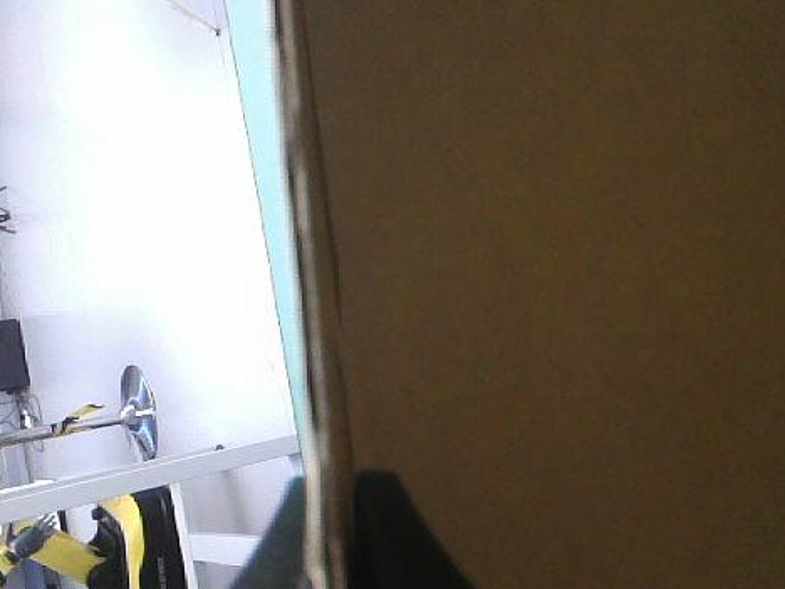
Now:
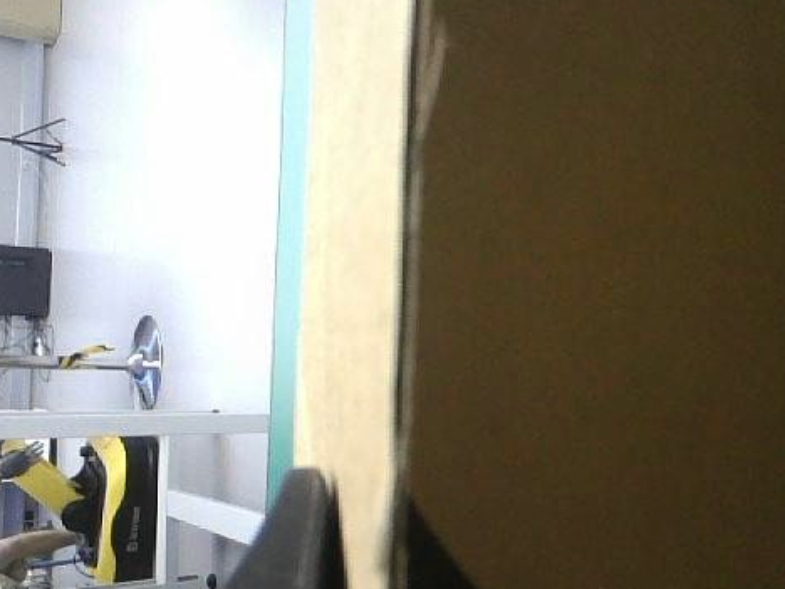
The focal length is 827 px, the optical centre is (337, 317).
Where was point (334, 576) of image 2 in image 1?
on the gripper
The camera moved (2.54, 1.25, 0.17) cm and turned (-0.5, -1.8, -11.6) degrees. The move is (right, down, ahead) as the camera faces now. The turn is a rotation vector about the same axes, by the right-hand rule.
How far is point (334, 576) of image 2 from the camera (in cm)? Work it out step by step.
In image 1: it moves with the camera, so can't triangulate
Depth by eye ≈ 9.4 cm
